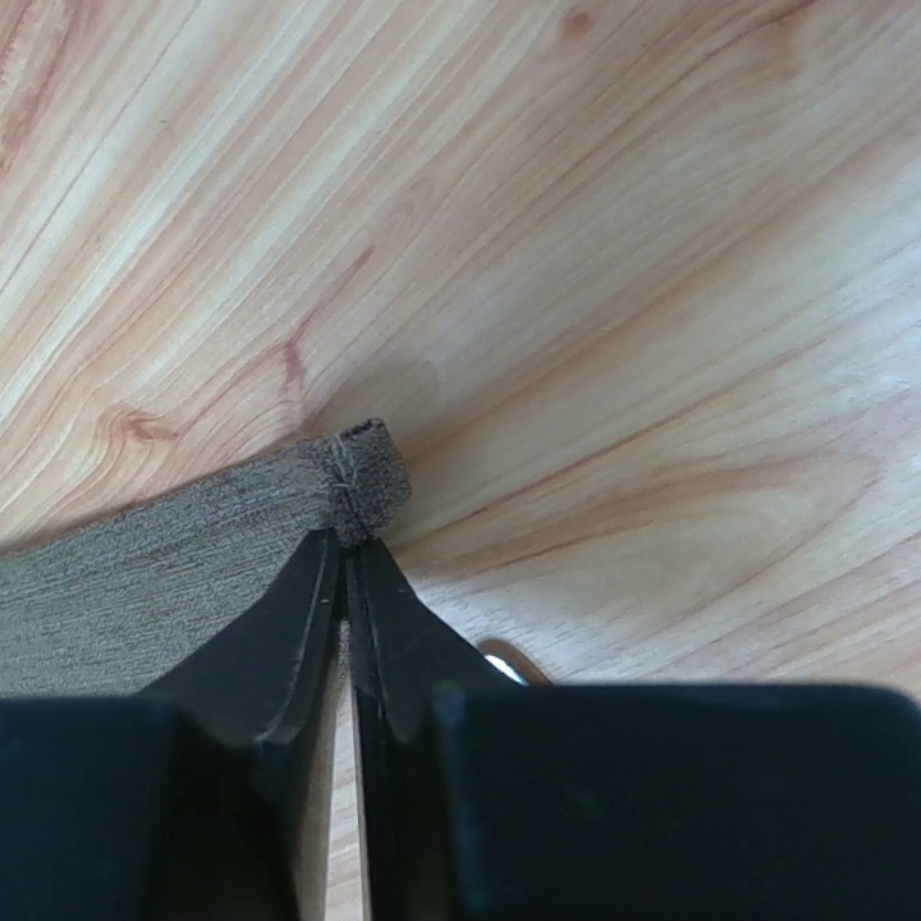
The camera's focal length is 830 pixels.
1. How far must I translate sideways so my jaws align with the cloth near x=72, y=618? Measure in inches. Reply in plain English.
Roughly 2.5 inches left for the cloth.
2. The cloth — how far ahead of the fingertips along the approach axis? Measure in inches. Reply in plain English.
Around 0.4 inches forward.
